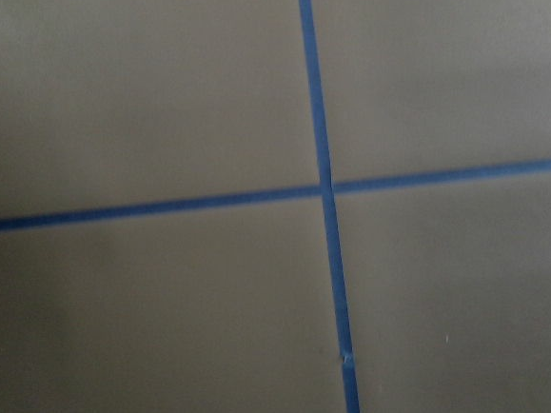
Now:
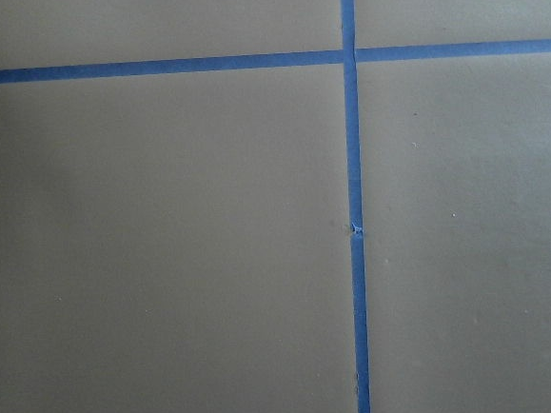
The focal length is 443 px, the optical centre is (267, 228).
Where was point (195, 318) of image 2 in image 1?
[178, 388]
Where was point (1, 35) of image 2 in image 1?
out of view
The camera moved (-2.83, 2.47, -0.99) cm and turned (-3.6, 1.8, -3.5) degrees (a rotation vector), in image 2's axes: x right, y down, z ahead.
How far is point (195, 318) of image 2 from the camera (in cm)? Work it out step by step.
Match in image 1: (178, 388)
Lens distortion: small
Corrected for the turn = (178, 388) rotated by (3.6, -1.8, 3.5) degrees = (157, 352)
Disparity in x = 157 − 195 = -38 px
Pixels from centre = 157 − 267 = -110 px
Depth = (focal length × move right − pixels from centre × move ahead) ÷ disparity = (443 × (-2.83) − (-110) × (-0.99)) ÷ (-38) = (-1253.69 − 108.9) ÷ (-38) = -1362.59 ÷ (-38) = 35.9 cm
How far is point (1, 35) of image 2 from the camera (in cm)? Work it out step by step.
Match in image 1: out of view, so can't triangulate
Estimated depth ≈ 33.6 cm
